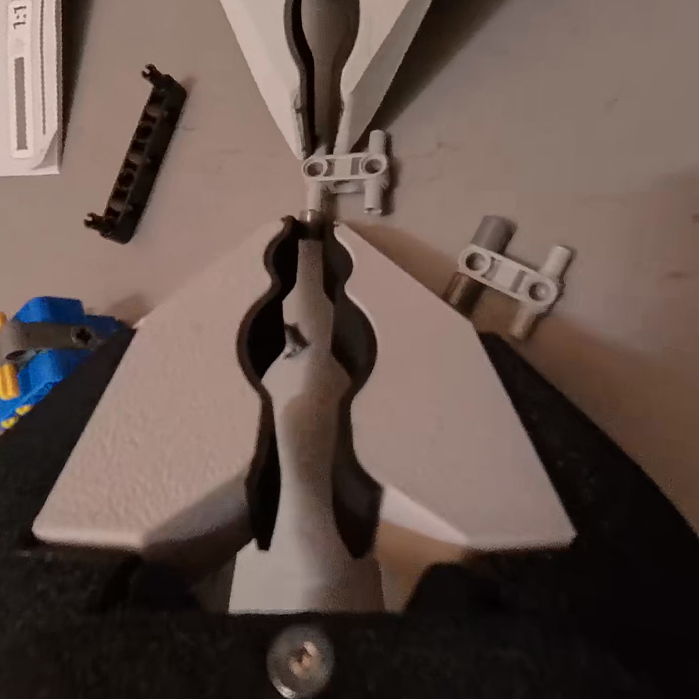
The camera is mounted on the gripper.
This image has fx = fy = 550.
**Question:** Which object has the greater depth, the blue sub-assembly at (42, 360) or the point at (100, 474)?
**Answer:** I'd go with the blue sub-assembly at (42, 360).

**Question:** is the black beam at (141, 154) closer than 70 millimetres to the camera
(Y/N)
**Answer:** N

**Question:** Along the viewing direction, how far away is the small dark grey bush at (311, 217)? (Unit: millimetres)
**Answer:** 149 millimetres.

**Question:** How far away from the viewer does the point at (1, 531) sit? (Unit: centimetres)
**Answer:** Depth: 6.5 centimetres.

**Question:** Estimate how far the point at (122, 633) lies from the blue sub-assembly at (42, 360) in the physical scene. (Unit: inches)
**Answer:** Just about 3.9 inches.

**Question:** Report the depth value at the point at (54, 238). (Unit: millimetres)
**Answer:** Looks like 175 millimetres.

